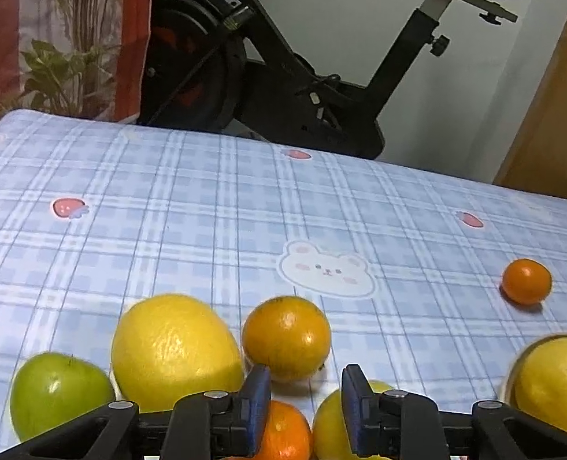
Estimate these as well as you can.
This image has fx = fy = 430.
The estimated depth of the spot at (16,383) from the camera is 129mm.
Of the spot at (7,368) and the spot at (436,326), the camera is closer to the spot at (7,368).
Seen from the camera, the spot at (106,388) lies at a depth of 142mm.
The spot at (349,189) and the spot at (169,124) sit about 854mm from each other.
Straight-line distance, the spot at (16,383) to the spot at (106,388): 35mm.
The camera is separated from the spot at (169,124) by 1093mm.
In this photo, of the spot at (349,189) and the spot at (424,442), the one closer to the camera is the spot at (424,442).
